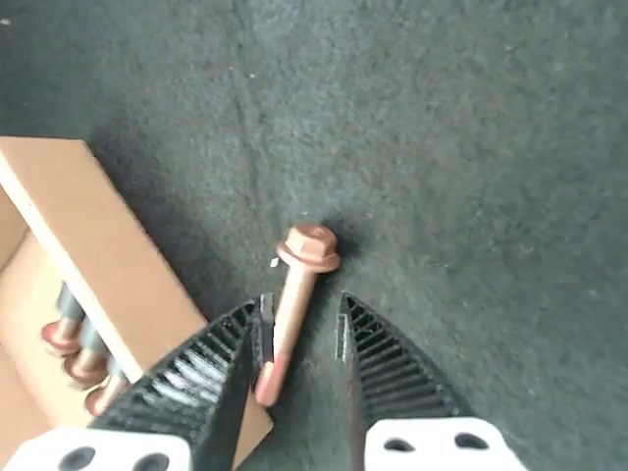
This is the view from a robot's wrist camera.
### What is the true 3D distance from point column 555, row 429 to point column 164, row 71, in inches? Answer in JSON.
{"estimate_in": 9}

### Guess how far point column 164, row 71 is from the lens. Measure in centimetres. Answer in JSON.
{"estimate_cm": 22}

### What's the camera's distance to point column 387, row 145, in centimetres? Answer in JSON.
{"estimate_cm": 17}

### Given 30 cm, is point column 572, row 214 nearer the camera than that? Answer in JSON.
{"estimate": true}

